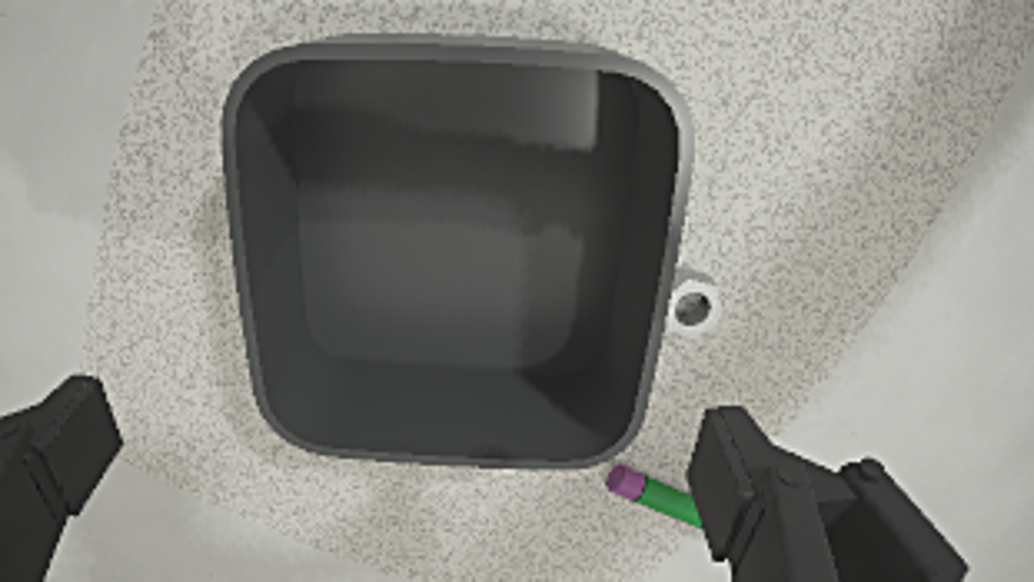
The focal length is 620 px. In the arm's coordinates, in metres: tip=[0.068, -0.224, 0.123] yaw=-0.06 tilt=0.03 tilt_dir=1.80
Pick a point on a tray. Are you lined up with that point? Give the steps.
Tray: pixel (453, 244)
Going straight down, the gripper lands at: (435, 235)
Error right in the image ≈ 0.005 m
Error up in the image ≈ -0.003 m
Image right, in the arm's axes = (cos(yaw), sin(yaw)) = (cos(-0.06), sin(-0.06)) = (0.998, -0.060)
Image up, in the arm's axes = (-sin(yaw), cos(yaw)) = (0.060, 0.998)
Move = error right × image right + error up × image up = 0.005 × (0.998, -0.060) + (-0.003) × (0.060, 0.998) = (0.005, -0.003) m
Target = tip + move = (0.068, -0.224) + (0.005, -0.003) = (0.073, -0.227) m
Length of the move = √(0.005² + (-0.003)²) = 0.006 m
Lined up (within 0.02 m)? 0.006 < 0.02, so yes
